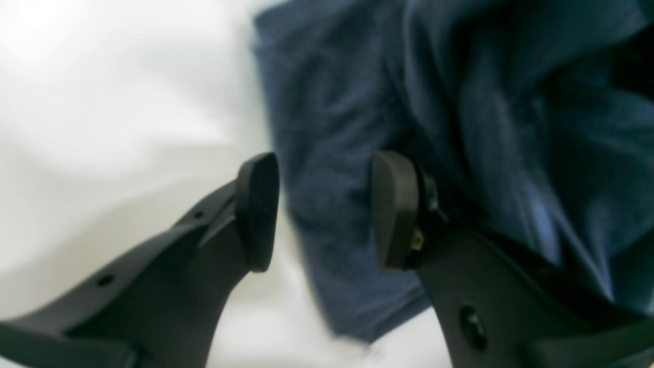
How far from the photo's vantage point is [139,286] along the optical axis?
56 millimetres

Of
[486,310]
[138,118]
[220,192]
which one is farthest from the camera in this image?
[138,118]

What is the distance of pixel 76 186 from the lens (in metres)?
0.12

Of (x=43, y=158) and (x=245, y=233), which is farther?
(x=43, y=158)

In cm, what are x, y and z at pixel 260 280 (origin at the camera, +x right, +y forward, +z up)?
(-3.7, 14.5, -4.9)

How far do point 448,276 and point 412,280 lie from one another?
64 mm

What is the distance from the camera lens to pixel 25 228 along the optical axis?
0.12m

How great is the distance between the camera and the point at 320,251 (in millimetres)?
136

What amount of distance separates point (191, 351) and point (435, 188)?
0.267 feet

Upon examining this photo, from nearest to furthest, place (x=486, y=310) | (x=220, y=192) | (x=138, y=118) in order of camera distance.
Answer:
(x=486, y=310) < (x=220, y=192) < (x=138, y=118)

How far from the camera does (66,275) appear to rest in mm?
125

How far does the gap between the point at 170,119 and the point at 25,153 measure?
62 millimetres

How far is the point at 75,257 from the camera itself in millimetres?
125

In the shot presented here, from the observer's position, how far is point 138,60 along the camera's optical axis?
0.13m

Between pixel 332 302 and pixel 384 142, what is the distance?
85mm

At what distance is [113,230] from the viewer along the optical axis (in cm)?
12.8

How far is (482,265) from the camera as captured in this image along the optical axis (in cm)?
6.7

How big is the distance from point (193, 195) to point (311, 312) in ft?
0.28

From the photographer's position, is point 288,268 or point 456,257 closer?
point 456,257

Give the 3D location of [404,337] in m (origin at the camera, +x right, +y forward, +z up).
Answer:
(0.044, 0.167, -0.091)

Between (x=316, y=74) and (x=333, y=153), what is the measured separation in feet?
0.12

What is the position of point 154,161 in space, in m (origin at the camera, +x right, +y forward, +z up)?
(-0.084, 0.131, 0.012)

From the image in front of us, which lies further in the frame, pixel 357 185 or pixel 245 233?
pixel 357 185
